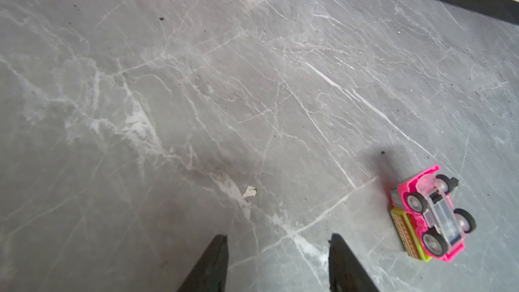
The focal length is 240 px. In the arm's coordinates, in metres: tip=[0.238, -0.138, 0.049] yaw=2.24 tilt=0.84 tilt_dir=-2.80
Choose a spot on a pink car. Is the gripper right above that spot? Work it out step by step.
Pink car: pixel (431, 220)
Spot straight below the gripper: (252, 234)
Offset right in the picture ~ 0.098 m
Offset up in the picture ~ 0.005 m
Picture right, in the arm's axes = (cos(yaw), sin(yaw)) = (cos(2.24), sin(2.24)) = (-0.620, 0.784)
Picture up, in the arm's axes = (-sin(yaw), cos(yaw)) = (-0.784, -0.620)
Move = offset right * picture right + offset up * picture up = 0.098 * (-0.620, 0.784) + 0.005 * (-0.784, -0.620) = (-0.065, 0.074) m
Goal = tip + move = (0.238, -0.138) + (-0.065, 0.074) = (0.173, -0.064) m
Length of the move = sqrt((-0.065)**2 + 0.074**2) = 0.098 m
Lined up (within 0.02 m)? 0.098 >= 0.02, so no
